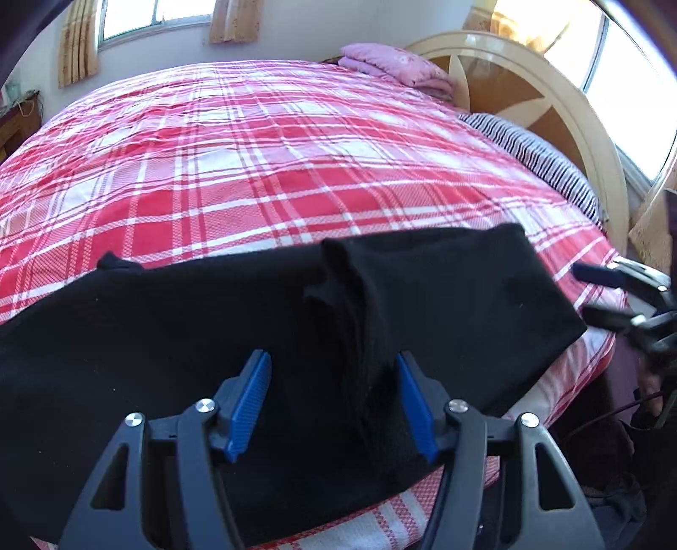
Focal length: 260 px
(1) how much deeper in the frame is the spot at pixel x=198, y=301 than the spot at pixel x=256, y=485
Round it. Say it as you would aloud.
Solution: Three centimetres.
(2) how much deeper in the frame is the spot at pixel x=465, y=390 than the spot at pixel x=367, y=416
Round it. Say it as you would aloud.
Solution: Two centimetres.
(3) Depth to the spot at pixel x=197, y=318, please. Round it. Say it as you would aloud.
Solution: Eleven centimetres.
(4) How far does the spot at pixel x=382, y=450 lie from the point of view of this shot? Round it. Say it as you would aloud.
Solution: Ten centimetres.
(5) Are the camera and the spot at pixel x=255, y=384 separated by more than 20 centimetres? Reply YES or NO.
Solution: NO.
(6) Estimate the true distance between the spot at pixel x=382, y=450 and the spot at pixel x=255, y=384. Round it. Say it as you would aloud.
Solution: Six centimetres.
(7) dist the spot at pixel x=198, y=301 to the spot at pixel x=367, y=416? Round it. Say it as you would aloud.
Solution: Ten centimetres.
